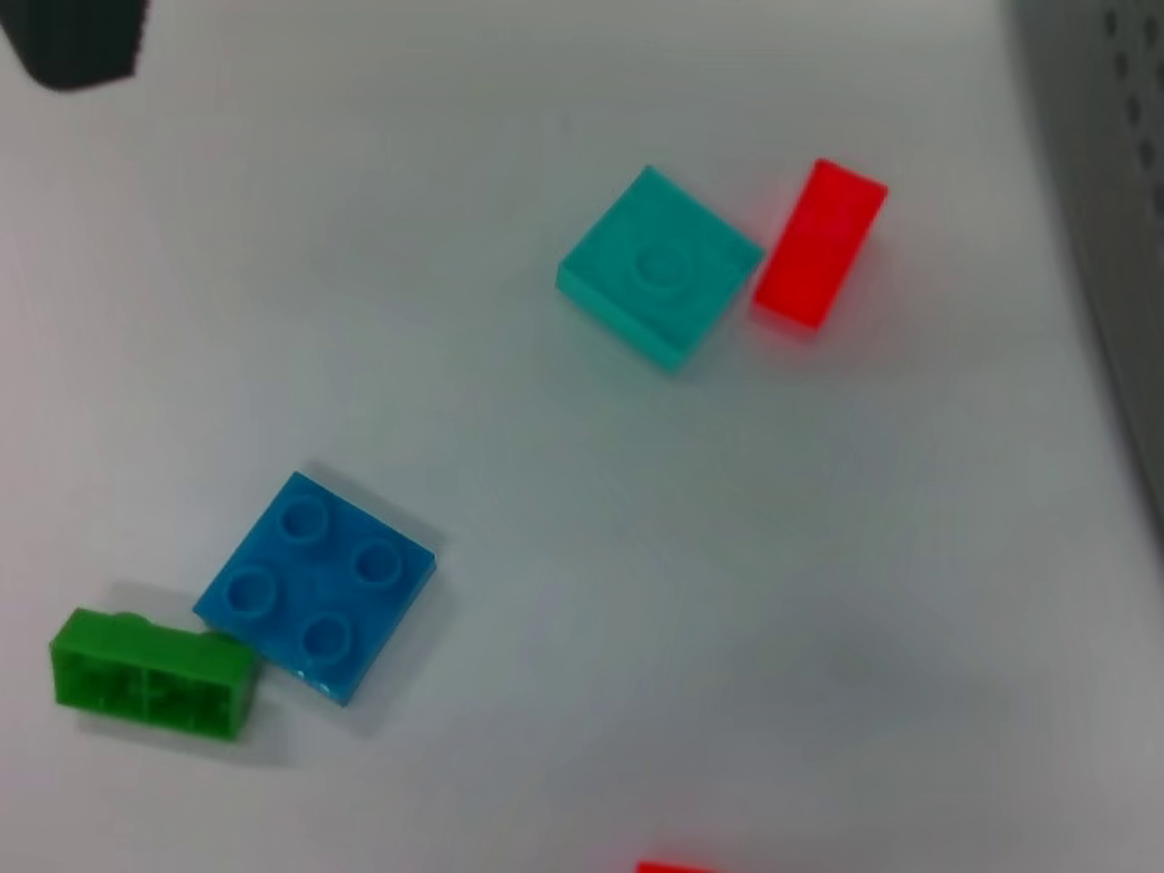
Estimate the red block at (824, 242)'s real width, not how big it looks in the image. [millimetres] -> Roughly 16 mm.
I want to know how far the teal block at (661, 268) is from the blue block at (321, 584). [millimetres] -> Roughly 91 mm.
Let me know the depth of the red block at (824, 242). [millimetres] -> Roughly 223 mm.
How far does the camera sit from the teal block at (661, 268)? [millimetres] -> Roughly 223 mm.
